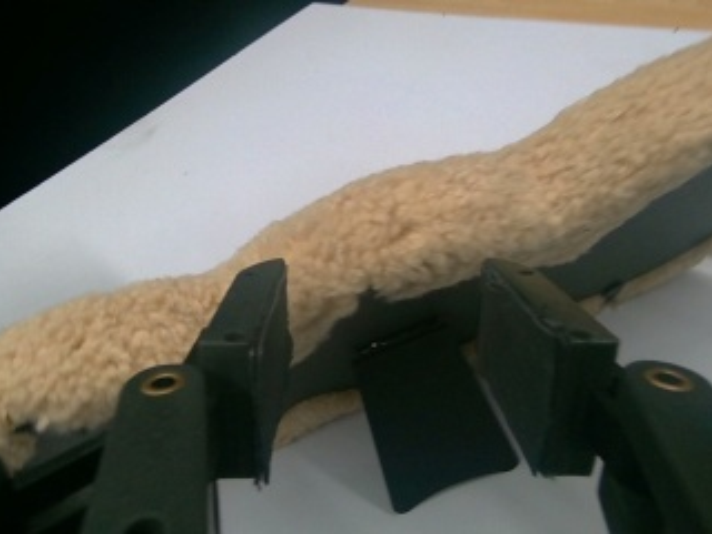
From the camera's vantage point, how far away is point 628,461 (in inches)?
2.53

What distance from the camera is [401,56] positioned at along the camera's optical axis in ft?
1.411

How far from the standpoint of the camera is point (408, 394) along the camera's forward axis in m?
0.195

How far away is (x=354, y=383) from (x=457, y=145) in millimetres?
187

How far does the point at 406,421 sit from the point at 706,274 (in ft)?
0.496

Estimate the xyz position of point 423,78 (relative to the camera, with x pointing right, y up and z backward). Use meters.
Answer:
(0.055, 0.153, -0.395)

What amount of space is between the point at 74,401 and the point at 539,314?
9.3cm

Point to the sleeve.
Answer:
[450,223]

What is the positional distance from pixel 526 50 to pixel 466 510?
0.347 metres

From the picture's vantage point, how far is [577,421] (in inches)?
2.92

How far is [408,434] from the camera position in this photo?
0.637 feet

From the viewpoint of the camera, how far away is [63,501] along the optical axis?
56 mm

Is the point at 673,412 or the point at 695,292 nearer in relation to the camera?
the point at 673,412

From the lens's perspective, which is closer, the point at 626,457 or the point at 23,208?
the point at 626,457

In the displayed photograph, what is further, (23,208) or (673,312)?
(23,208)

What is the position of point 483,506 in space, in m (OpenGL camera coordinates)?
(0.047, -0.088, -0.179)

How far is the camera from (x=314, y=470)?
204 millimetres

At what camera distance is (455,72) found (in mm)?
390
